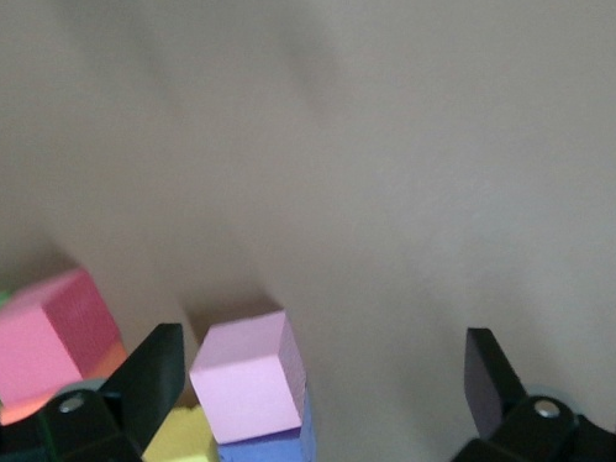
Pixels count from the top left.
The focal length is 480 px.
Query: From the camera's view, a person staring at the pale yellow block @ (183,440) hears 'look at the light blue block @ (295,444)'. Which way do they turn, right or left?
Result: right
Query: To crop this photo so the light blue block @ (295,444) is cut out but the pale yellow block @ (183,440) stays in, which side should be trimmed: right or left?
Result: right
